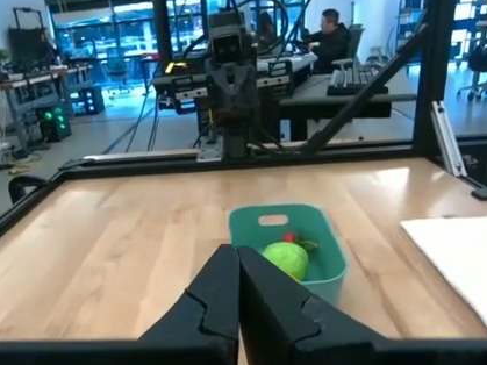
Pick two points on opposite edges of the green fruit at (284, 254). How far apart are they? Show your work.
Physical size ≈ 4.4 cm
Opposite edges: (269, 244), (306, 268)
Apparent size = √((306 - 269)² + (268 - 244)²) = 44 px
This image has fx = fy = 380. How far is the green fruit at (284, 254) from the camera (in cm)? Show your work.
Distance = focal length × physical size / apparent size = 380 × 4.4 / 44 = 38.0 cm
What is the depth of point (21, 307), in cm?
39.9
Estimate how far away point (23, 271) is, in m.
0.469
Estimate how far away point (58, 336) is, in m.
0.352
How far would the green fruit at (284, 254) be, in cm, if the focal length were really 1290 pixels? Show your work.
Distance = focal length × physical size / apparent size = 1290 × 4.4 / 44 = 129.0 cm
